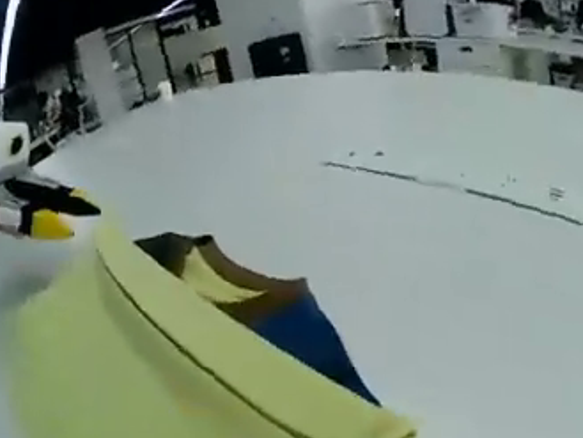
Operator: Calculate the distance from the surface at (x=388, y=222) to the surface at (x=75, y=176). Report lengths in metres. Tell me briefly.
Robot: The distance from the surface at (x=388, y=222) to the surface at (x=75, y=176) is 0.76 metres.
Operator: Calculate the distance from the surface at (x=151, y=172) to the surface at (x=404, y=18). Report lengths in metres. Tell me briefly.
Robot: The distance from the surface at (x=151, y=172) to the surface at (x=404, y=18) is 2.11 metres.
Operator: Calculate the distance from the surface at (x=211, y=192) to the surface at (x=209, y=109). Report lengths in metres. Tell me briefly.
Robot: The distance from the surface at (x=211, y=192) to the surface at (x=209, y=109) is 0.60 metres.
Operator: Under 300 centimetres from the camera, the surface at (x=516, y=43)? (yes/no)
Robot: Yes
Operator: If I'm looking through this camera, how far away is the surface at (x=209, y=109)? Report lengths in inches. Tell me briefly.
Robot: The surface at (x=209, y=109) sits 38 inches from the camera.
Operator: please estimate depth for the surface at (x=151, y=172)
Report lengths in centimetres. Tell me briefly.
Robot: From the viewpoint of this photo, the surface at (x=151, y=172) is 57 centimetres away.
